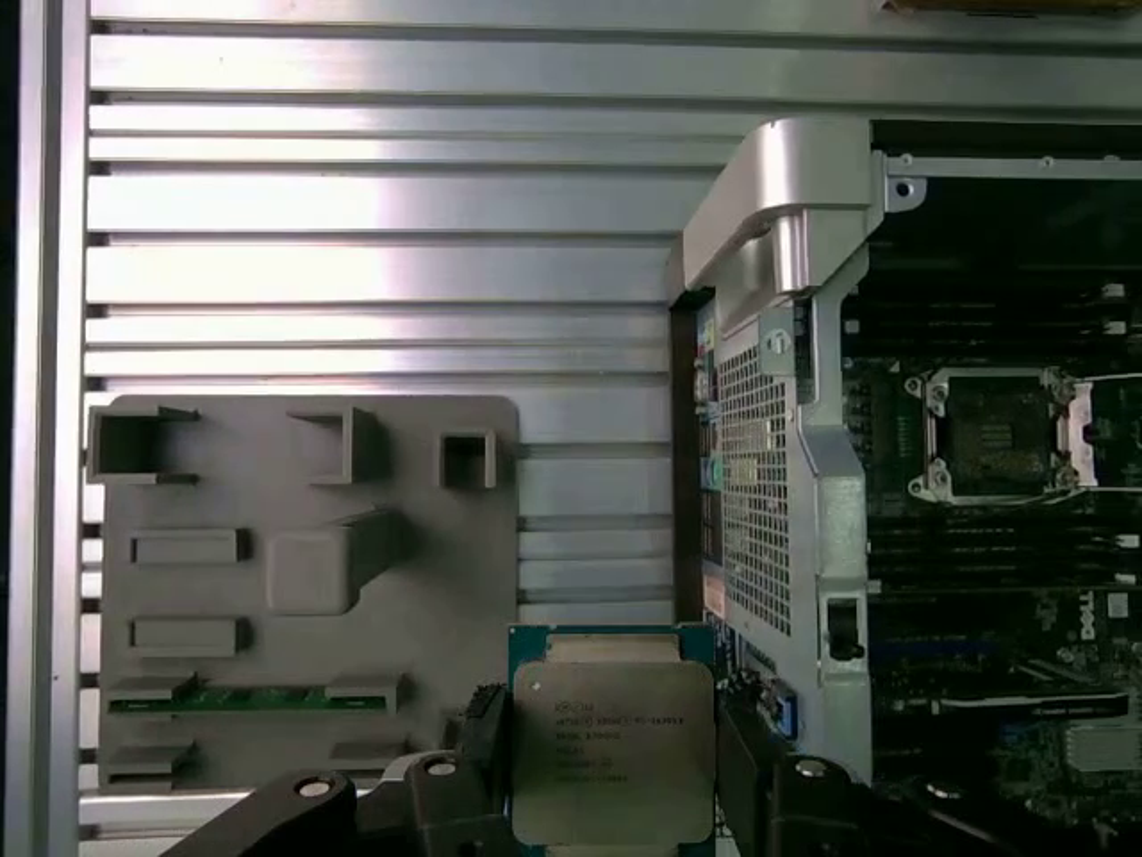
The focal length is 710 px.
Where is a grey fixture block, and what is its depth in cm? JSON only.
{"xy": [132, 441], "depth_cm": 36.0}
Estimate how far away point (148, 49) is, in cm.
39.0
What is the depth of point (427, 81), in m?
0.396
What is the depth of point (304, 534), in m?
0.243
